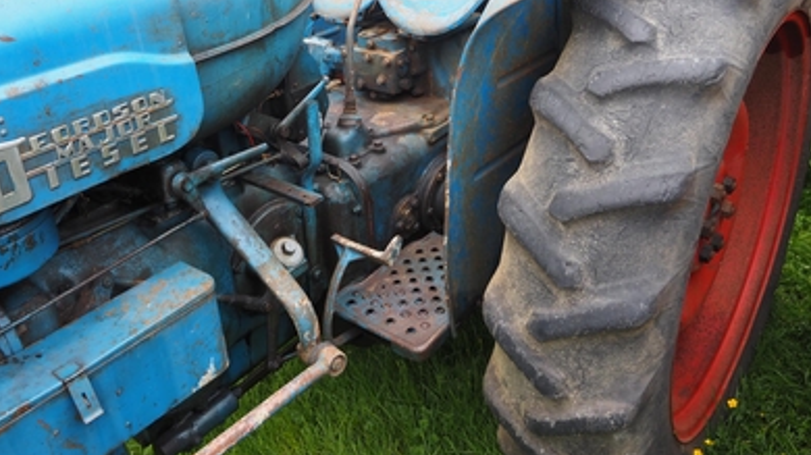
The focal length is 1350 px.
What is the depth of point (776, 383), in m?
3.058
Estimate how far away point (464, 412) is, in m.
3.005
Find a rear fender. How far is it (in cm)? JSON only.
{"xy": [545, 25], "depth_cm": 258.3}
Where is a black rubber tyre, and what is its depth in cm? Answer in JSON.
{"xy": [660, 202], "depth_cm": 222.1}
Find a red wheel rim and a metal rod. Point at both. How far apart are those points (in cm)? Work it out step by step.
Red wheel rim: at (743, 229), depth ≈ 301.5 cm
Metal rod: at (223, 443), depth ≈ 226.4 cm
Difference in the image plane ≈ 110.3 cm
Depth difference = 301.5 - 226.4 = 75.1 cm
Straight-line distance = √(difference in the image plane² + depth difference²) = √(110.3² + 75.1²) = 133.4 cm
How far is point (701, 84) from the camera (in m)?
2.263
